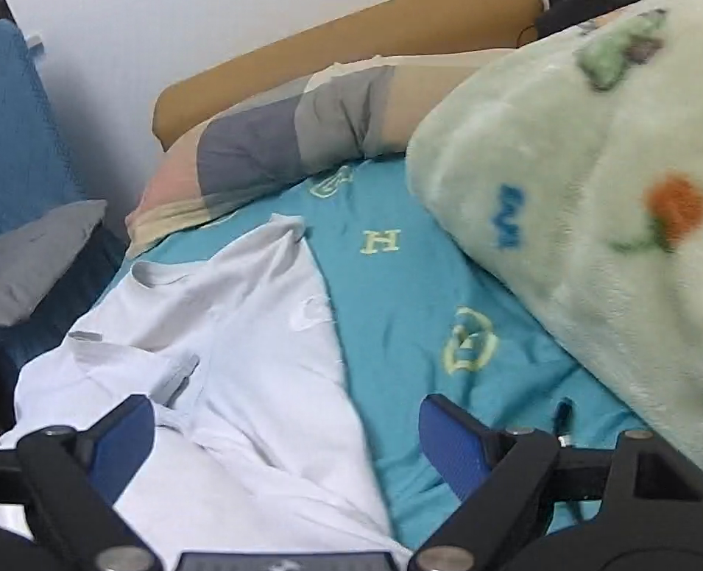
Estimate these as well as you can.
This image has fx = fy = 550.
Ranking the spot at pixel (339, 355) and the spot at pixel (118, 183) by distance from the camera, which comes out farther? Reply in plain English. The spot at pixel (118, 183) is farther.
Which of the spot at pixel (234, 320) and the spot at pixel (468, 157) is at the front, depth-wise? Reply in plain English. The spot at pixel (468, 157), it seems.
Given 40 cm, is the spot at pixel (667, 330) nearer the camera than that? yes
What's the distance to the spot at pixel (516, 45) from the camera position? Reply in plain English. Looks like 92.7 cm.
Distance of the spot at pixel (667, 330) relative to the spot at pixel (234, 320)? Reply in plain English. Looks like 39.1 cm.
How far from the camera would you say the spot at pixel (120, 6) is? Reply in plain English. Maybe 106.7 cm.
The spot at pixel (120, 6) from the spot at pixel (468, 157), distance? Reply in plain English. Roughly 105.4 cm.
